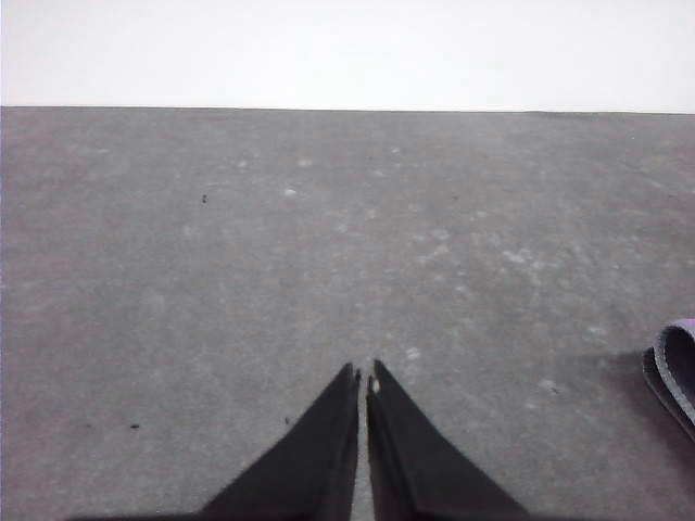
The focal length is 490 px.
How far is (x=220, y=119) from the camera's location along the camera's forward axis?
65.3 centimetres

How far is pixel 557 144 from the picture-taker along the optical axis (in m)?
0.628

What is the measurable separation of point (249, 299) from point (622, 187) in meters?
0.414

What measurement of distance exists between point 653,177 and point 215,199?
1.539 ft

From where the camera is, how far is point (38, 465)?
22.3 cm

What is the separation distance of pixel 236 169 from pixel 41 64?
1.140ft

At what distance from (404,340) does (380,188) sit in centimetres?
22.6

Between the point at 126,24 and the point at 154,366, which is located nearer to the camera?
the point at 154,366

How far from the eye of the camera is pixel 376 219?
0.440 meters

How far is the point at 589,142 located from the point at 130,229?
0.552 meters

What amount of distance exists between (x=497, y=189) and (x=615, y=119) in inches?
14.32

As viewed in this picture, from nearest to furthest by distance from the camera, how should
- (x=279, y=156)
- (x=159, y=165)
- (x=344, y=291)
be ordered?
(x=344, y=291) < (x=159, y=165) < (x=279, y=156)

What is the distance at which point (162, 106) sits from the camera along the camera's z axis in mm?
685

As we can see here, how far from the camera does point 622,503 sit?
8.70 inches

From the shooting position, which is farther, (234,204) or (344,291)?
(234,204)

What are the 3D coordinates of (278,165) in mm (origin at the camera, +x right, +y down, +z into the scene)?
(-90, -102, 534)

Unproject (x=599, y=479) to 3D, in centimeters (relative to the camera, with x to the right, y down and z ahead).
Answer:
(11.1, 10.2, 23.0)

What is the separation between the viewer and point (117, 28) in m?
0.630

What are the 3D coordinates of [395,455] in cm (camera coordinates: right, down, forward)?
(0.6, 3.3, 8.3)

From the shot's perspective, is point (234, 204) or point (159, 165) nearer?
point (234, 204)

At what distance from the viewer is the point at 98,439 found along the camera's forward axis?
0.237 m

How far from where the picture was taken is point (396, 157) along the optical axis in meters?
0.569

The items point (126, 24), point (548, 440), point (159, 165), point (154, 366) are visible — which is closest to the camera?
point (548, 440)
